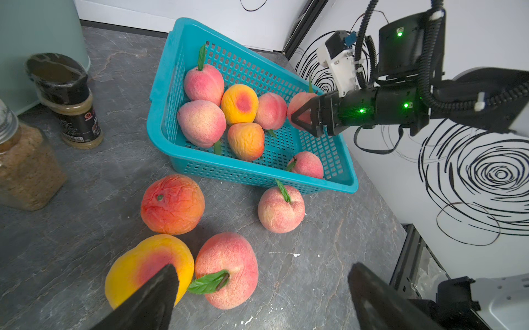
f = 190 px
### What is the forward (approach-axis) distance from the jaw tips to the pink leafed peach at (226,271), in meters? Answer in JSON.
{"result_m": 0.075}

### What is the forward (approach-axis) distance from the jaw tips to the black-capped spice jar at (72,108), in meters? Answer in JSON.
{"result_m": 0.134}

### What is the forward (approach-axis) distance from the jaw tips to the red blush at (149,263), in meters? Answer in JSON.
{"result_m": 0.055}

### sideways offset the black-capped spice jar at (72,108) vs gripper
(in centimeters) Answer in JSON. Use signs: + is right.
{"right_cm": -19.7}

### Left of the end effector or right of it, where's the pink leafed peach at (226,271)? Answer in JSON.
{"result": "left"}

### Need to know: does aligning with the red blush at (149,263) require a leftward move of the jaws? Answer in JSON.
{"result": true}

